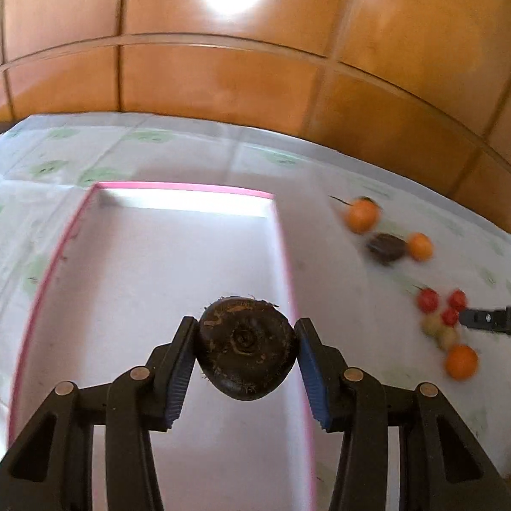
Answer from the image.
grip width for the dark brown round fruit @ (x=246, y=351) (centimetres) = 3.9
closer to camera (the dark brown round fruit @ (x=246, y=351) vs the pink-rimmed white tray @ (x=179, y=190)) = dark brown round fruit
